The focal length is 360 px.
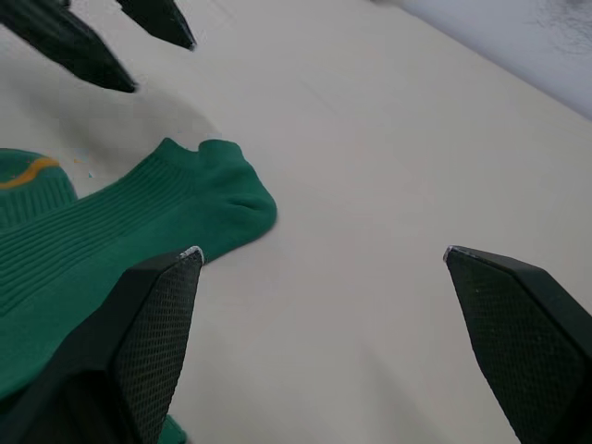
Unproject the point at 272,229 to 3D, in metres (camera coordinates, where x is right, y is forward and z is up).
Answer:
(-0.016, 0.246, -0.007)

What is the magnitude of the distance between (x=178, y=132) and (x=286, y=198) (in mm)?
107

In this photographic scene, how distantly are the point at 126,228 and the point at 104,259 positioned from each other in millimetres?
24

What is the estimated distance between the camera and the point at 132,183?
0.23 meters

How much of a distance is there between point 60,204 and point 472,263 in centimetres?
21.7

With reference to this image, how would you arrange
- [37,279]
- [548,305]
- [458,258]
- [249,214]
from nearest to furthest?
[548,305], [458,258], [37,279], [249,214]

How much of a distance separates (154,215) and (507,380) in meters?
0.20

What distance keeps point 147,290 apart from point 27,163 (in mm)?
207

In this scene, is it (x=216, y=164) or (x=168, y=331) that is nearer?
(x=168, y=331)

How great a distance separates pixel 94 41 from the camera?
176 millimetres

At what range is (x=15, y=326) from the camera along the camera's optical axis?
15.9cm

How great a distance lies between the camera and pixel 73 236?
0.19 m

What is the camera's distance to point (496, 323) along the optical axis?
78 millimetres

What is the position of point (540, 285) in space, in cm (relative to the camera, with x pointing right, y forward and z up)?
(4.8, 7.0, -1.3)

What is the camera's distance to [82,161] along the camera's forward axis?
0.817ft

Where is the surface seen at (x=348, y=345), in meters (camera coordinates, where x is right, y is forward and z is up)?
(0.028, 0.197, -0.068)

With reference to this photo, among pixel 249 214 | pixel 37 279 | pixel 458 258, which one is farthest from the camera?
pixel 249 214

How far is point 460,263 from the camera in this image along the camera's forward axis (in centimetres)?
9.7

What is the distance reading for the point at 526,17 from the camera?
61.4cm

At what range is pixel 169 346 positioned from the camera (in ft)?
0.25

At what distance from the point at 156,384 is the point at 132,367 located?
0.01 m

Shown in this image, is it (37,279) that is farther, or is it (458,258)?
(37,279)
